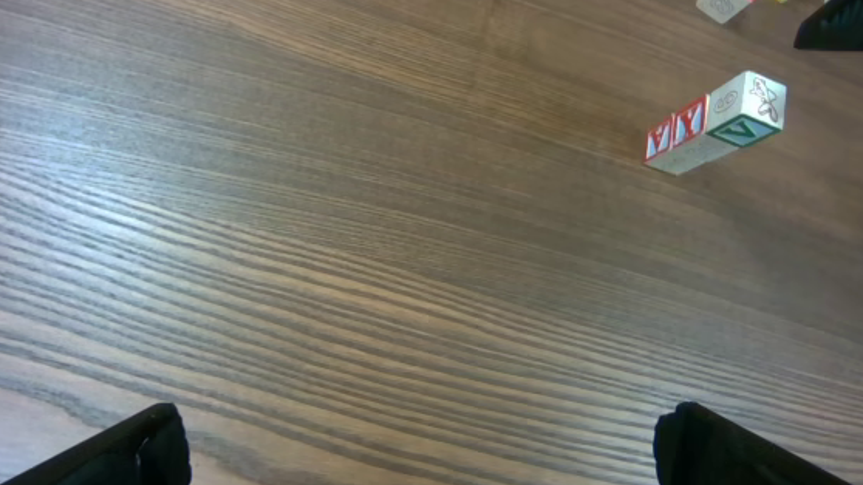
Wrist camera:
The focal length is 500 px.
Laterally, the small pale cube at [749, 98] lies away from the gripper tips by 18.7cm to the right.
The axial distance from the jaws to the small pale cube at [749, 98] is 23.1cm.
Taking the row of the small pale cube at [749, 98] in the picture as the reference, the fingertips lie below it.
